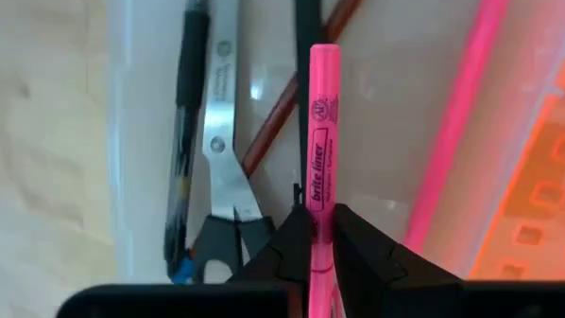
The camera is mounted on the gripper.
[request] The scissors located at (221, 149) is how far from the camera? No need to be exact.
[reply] 13 cm
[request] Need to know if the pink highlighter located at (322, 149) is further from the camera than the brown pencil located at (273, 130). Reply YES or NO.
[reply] NO
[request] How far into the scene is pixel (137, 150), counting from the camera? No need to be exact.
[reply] 16 cm
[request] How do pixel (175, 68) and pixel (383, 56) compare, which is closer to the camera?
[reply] pixel (383, 56)
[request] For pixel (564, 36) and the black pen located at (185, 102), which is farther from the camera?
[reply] the black pen located at (185, 102)
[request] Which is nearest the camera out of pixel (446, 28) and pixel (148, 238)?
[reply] pixel (446, 28)
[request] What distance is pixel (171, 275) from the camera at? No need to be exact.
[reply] 15 cm
